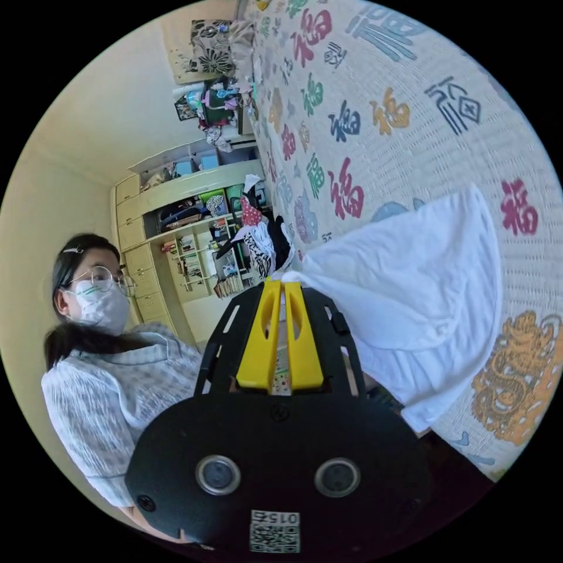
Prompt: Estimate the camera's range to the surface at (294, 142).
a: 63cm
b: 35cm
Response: b

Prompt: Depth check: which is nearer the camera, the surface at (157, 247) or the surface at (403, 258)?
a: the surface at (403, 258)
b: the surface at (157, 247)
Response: a

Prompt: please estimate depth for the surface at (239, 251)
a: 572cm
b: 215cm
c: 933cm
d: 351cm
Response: b

